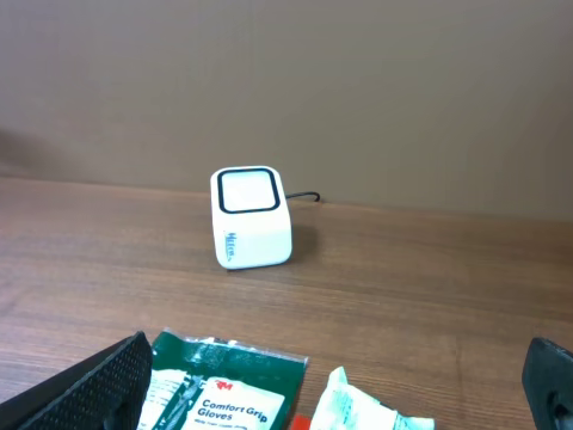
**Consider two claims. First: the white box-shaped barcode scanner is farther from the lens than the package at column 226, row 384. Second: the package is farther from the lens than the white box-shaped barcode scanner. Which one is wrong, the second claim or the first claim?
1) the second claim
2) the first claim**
1

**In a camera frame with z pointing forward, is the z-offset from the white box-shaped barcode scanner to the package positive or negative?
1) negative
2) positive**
1

